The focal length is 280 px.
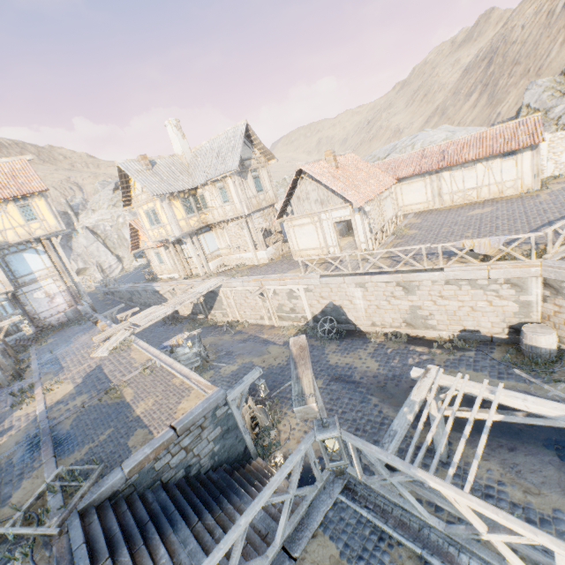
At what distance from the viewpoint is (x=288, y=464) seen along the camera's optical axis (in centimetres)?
451

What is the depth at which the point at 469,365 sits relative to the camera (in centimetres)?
1106

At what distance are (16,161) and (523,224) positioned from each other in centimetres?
3385

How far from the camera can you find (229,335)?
19875mm

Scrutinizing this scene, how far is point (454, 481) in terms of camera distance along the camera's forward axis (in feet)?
24.9

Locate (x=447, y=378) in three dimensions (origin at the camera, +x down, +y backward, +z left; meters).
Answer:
(2.38, -7.03, -4.10)

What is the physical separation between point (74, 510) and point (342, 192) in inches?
623

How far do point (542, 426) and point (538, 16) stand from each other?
73.7 metres

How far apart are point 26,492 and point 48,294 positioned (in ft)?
64.5

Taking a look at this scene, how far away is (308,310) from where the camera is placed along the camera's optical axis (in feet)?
55.4

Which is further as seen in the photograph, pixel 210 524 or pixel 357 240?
pixel 357 240

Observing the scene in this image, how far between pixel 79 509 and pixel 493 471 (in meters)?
10.3

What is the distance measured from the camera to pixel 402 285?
13.1m

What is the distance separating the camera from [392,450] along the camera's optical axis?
572 cm

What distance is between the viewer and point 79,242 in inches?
2121

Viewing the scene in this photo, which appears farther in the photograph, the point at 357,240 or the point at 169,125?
the point at 169,125

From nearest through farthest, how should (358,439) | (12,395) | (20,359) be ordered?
(358,439), (12,395), (20,359)

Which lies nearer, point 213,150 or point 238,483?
point 238,483

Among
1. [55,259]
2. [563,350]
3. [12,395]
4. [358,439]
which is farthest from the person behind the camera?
[55,259]

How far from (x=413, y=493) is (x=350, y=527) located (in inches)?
170

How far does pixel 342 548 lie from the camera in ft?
14.1

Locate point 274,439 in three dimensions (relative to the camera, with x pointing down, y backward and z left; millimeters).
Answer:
(5829, -10508, 312)

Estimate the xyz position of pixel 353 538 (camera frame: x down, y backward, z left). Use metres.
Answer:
(3.96, -4.36, -1.10)
